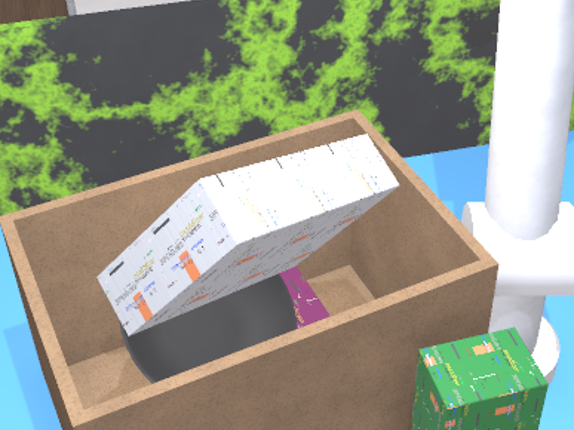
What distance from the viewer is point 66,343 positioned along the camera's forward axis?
1028 mm

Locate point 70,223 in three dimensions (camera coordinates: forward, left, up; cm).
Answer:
(93.2, 20.8, -0.8)

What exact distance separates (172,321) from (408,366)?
229mm

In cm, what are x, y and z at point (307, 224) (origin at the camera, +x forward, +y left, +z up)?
(80.2, -1.7, -0.8)

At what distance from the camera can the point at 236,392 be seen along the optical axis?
2.590 feet

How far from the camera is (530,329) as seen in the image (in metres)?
0.968

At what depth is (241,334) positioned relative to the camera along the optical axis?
95.6cm

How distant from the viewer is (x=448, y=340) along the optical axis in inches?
34.68

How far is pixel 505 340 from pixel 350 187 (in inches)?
7.52

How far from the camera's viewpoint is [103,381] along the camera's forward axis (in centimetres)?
103.4

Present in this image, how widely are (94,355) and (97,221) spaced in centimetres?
18.5

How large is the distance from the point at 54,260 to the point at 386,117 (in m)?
0.686

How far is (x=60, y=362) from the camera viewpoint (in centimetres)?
77.4

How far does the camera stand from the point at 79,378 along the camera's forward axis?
1037 mm

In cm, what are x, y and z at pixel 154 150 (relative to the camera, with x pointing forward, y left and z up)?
(143.1, 19.6, 9.6)

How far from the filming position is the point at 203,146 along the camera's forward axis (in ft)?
4.743
